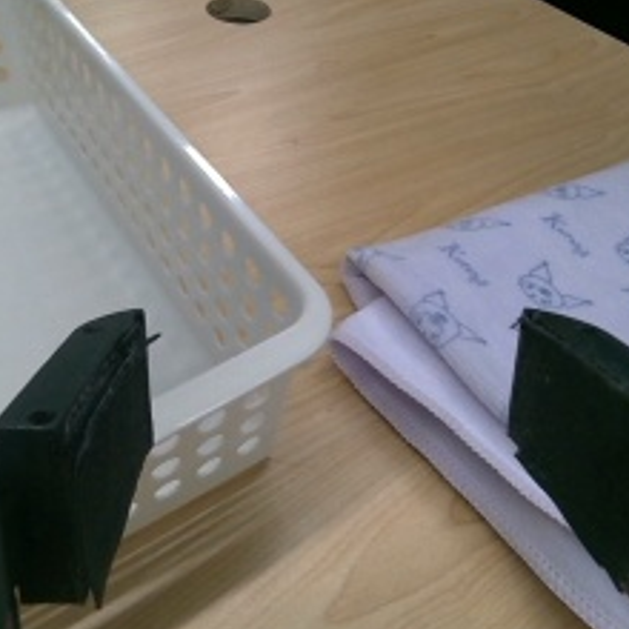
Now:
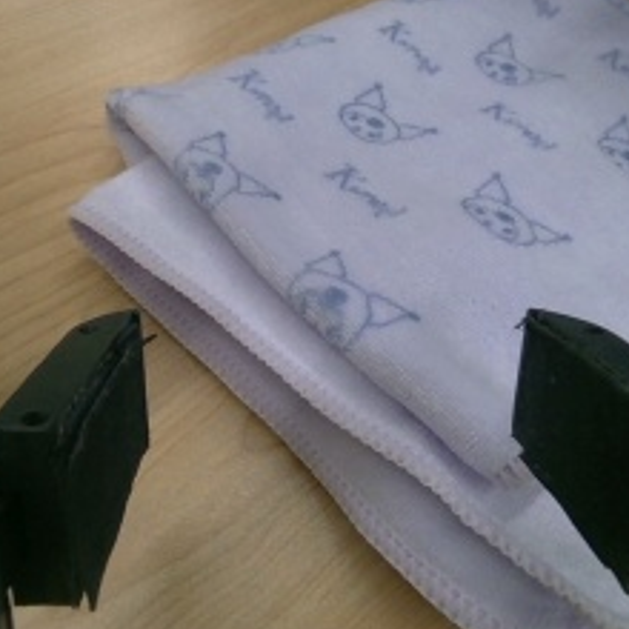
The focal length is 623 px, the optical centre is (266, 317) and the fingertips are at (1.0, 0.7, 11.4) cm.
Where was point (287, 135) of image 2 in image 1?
[486, 296]
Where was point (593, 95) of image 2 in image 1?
out of view
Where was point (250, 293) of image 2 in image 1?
[468, 408]
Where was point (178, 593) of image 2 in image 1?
[400, 625]
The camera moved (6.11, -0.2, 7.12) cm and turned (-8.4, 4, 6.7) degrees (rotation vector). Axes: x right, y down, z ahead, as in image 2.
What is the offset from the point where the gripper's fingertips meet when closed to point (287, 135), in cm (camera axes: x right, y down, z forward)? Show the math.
Same point in image 1: (486, 296)
Lens distortion: small
Corrected for the turn = (486, 296) rotated by (8.4, -4, -6.7) degrees = (433, 182)
Disparity in x = 433 - 287 = 146 px
Pixels from centre = 433 - 266 = 167 px
Depth = (focal length · move right - pixels from centre · move ahead) / disparity = (623 · 6.11 - 167 · 7.12) / 146 = (3806.53 - 1189.04) / 146 = 2617.49 / 146 = 17.9 cm
Right of the camera = (x - centre x) · depth / focal length = (287 - 266) · 17.9 / 623 = 0.6 cm
Down from the camera = (y - centre y) · depth / focal length = (135 - 317) · 17.9 / 623 = -5.2 cm
From the fingertips = (right, down, depth) - fingertips = (0.6, -5.2, 17.9) - (1.0, 0.7, 11.4) = (-0.4, -5.9, 6.5) cm
Between the fingers? no
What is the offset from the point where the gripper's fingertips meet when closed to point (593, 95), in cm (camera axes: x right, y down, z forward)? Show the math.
Same point in image 1: out of view, so can't triangulate
Depth ≈ 20.3 cm
Right of the camera ≈ 10.8 cm
Down from the camera ≈ -7.3 cm
From the fingertips = (right, down, depth) - fingertips = (10.8, -7.3, 20.3) - (1.0, 0.7, 11.4) = (9.8, -8.0, 8.9) cm
Between the fingers? no
